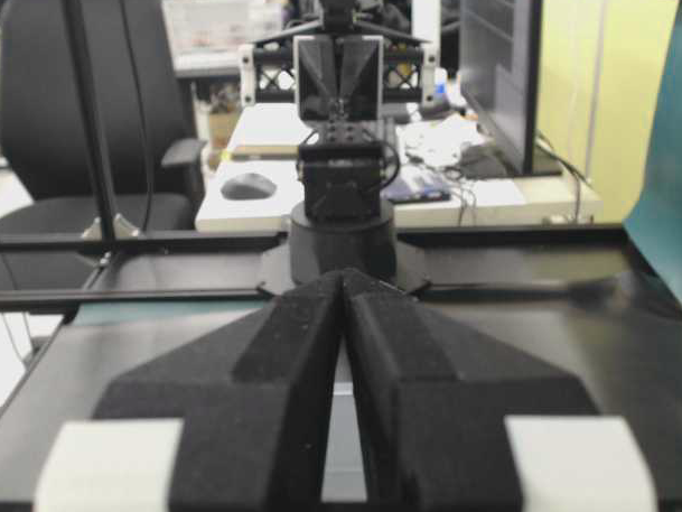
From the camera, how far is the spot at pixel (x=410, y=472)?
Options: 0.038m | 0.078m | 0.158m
0.078m
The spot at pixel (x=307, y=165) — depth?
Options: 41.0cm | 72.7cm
72.7cm
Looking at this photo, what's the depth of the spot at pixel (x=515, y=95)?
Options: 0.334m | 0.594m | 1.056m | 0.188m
1.056m
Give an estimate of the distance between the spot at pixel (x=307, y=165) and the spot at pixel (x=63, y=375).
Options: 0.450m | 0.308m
0.308m
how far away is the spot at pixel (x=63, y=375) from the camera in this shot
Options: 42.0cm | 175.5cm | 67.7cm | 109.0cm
67.7cm
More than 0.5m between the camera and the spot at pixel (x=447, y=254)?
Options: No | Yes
Yes
